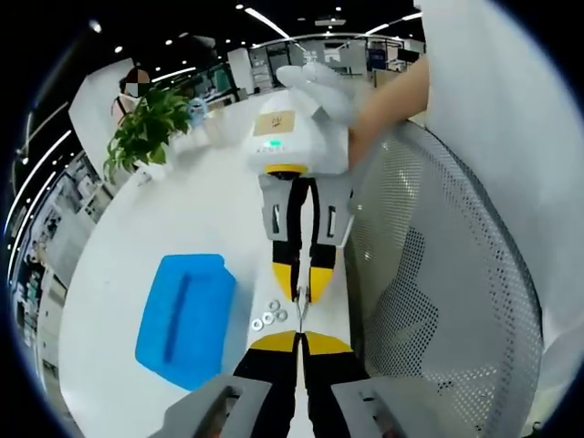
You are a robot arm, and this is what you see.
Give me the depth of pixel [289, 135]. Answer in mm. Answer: 94 mm
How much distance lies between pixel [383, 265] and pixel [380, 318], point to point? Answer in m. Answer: 0.07 m
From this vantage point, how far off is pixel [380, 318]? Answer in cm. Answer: 21 cm
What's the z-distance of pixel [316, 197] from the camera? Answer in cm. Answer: 17 cm
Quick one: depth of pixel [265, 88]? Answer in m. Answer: 4.18 m
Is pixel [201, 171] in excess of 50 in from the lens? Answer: No
